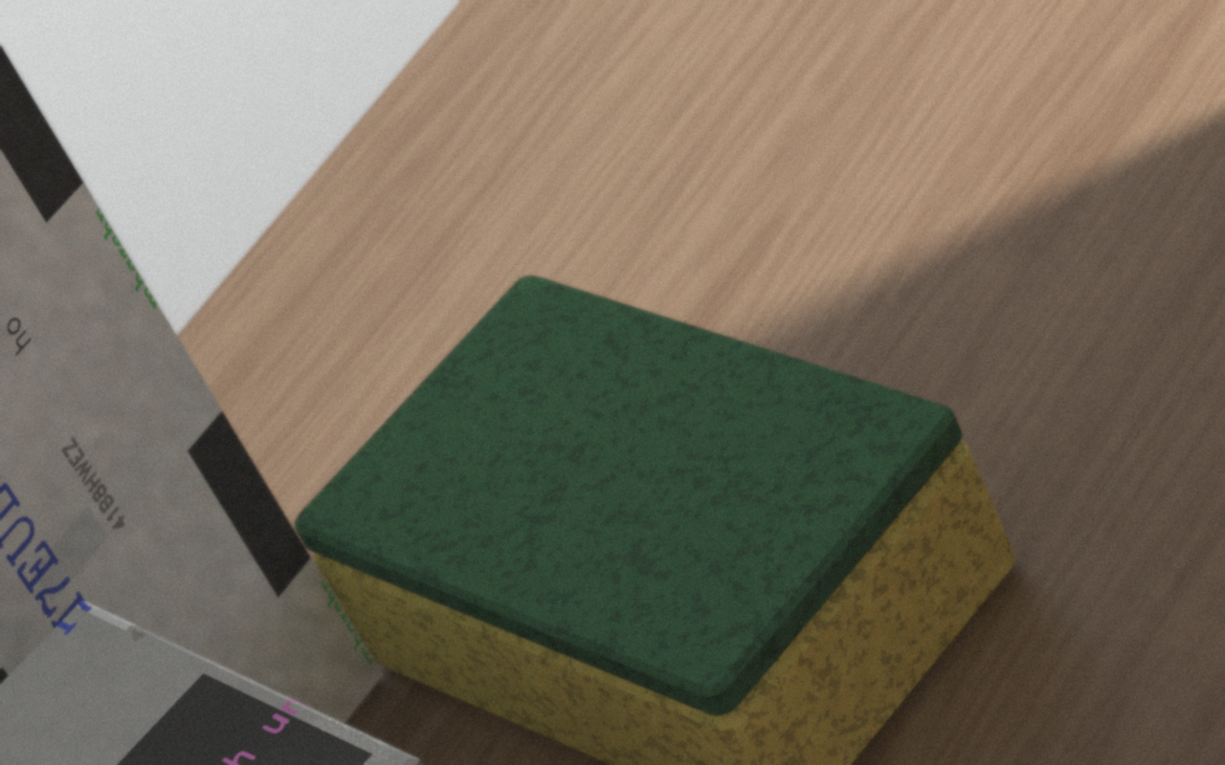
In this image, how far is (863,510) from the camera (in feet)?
1.704

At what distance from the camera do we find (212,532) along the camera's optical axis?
546 millimetres

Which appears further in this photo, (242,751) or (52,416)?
(52,416)

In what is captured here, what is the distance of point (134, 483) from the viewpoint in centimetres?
53.2

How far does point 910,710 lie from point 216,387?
0.162 meters

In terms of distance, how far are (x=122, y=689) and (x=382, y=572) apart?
69mm

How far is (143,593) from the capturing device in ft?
1.763

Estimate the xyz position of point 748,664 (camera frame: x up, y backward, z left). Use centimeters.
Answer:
(-3.7, -50.8, -1.8)

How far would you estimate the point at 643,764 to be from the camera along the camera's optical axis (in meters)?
0.538

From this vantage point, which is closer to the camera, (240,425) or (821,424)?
(821,424)

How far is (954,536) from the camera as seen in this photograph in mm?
534

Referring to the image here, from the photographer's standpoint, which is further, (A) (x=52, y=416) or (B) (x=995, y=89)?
(B) (x=995, y=89)

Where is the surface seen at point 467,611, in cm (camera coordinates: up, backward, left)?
(-3.2, -54.0, 2.0)

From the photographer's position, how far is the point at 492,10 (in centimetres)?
69.8

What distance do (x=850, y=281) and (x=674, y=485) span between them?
0.081 m

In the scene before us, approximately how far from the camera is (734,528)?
0.526 metres
